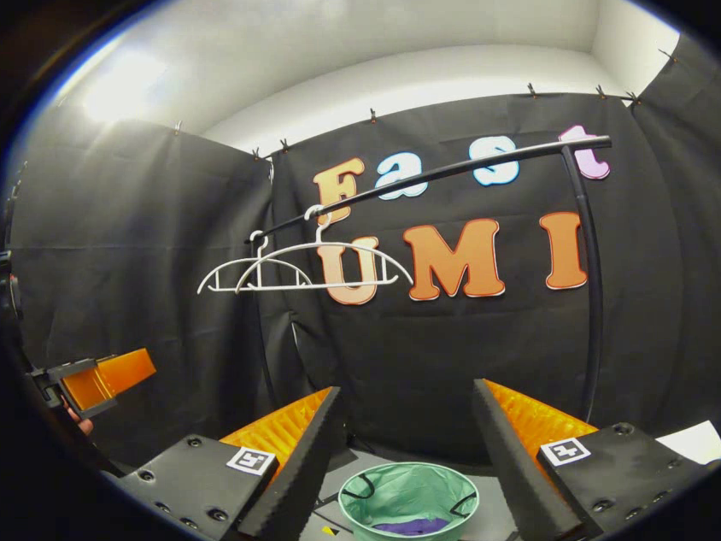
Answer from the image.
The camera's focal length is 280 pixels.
sensor-to-point at [379, 311] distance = 1.181 m
point-to-point distance the point at [208, 204]–the point at [612, 241] = 1.781 m
dist the point at [483, 102] to the point at [372, 134] = 0.575 m
the point at [483, 102] depth estimate = 0.947 m
est. distance the point at [379, 311] to the point at [179, 325] = 0.889 m
camera proximity the point at [208, 204] vs the point at [612, 241] = the point at [612, 241]
the point at [347, 390] depth estimate = 1.271 m
